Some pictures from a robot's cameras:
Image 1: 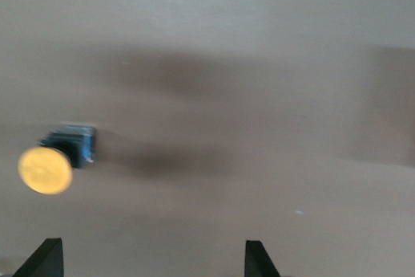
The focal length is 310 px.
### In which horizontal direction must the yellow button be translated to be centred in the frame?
right

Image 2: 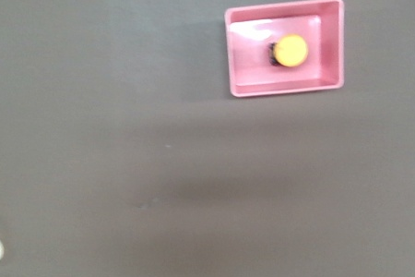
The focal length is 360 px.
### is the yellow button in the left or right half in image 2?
right

